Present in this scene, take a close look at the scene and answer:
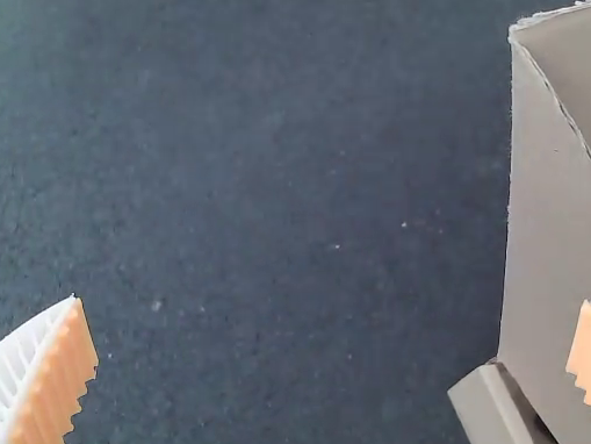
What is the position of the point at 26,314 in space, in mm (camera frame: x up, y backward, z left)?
(-51, -318, 149)

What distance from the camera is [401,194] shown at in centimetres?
32.5

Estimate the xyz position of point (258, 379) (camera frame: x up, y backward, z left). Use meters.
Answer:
(-0.075, -0.297, 0.018)

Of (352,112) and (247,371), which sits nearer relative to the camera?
(247,371)

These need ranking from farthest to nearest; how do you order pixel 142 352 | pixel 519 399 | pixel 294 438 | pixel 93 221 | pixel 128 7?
1. pixel 128 7
2. pixel 93 221
3. pixel 142 352
4. pixel 294 438
5. pixel 519 399

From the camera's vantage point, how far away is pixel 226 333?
0.306 m

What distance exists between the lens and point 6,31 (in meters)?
0.397

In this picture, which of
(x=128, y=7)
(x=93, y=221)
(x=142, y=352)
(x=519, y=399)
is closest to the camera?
(x=519, y=399)

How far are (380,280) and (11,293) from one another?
202mm

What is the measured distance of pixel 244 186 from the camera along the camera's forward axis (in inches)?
13.17

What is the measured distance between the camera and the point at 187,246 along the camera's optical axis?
32.5 centimetres

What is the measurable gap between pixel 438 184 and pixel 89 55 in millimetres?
230

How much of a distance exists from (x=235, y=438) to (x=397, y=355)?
87mm

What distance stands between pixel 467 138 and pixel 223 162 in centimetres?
13.2

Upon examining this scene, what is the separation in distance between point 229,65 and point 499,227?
17.8cm

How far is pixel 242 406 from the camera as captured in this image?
0.292 metres

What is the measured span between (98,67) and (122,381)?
19.3 cm

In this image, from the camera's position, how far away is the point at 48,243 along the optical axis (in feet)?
1.089

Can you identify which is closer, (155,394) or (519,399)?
(519,399)

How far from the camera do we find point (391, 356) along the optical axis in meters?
0.296

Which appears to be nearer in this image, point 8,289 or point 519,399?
point 519,399

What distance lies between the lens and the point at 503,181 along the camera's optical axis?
1.063ft

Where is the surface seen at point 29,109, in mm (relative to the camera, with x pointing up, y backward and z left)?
(70, -368, 170)
